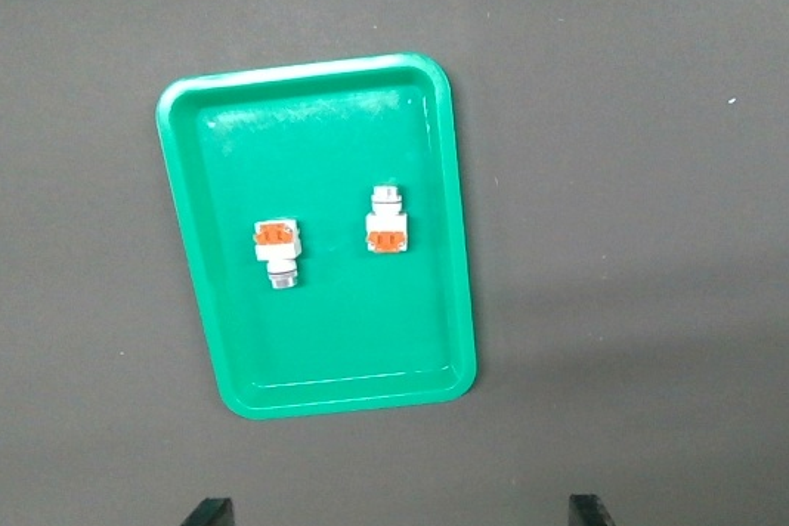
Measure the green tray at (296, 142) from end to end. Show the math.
Physical size ≈ 33.1 cm
Edges: (299, 66), (337, 411)
Size in pixels = √((337 − 299)² + (411 − 66)²) = 347 px
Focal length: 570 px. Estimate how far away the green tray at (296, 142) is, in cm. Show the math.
Depth = focal length × physical size / size in pixels = 570 × 33.1 / 347 = 54.4 cm
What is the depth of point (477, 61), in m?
0.521
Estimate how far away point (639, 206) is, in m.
0.560
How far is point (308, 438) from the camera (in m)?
0.632
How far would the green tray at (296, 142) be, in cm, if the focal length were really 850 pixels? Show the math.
Depth = focal length × physical size / size in pixels = 850 × 33.1 / 347 = 81.1 cm
